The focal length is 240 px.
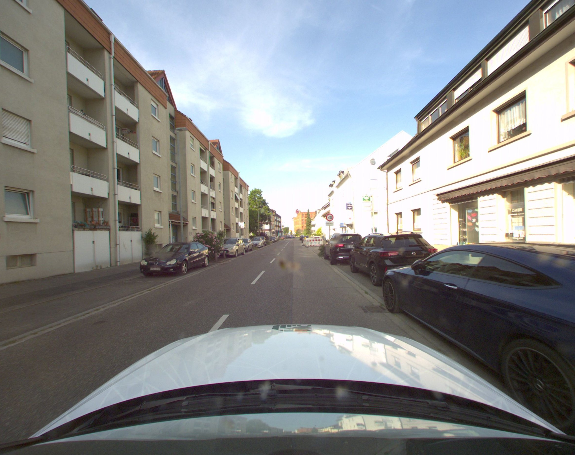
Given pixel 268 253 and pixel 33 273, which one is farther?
pixel 268 253

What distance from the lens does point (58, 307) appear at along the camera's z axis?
18.7 feet

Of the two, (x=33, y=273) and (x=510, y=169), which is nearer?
(x=510, y=169)

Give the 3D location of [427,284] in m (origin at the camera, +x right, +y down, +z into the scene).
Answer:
(2.01, 0.81, 3.37)

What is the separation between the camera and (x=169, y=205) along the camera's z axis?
2210 cm

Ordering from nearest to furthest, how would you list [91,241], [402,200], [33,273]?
[33,273] → [91,241] → [402,200]

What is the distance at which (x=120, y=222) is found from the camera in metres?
16.2

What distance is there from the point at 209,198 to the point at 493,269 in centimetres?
2981

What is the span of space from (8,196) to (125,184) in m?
7.96

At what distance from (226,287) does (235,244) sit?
12.0 m

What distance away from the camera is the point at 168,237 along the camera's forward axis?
64.6ft

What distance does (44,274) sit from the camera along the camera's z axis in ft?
32.1

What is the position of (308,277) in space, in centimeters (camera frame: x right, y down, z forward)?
(76, 179, 850)

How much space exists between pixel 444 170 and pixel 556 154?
5.34 meters

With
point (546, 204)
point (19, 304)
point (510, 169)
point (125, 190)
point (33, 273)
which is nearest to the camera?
point (19, 304)

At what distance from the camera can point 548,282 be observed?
1.98 m

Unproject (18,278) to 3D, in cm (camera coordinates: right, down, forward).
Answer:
(-1005, 189, 886)

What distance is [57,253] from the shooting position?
409 inches

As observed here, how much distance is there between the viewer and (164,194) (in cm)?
1935

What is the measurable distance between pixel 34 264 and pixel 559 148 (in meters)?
18.7

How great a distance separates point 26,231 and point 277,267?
9.97m

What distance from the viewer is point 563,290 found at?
6.03 ft
